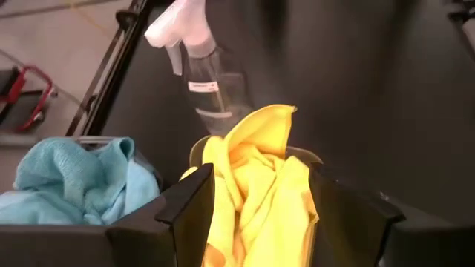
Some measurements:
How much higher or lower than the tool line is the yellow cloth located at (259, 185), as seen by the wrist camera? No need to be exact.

92 mm down

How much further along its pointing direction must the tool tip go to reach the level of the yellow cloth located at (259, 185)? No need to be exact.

144 mm

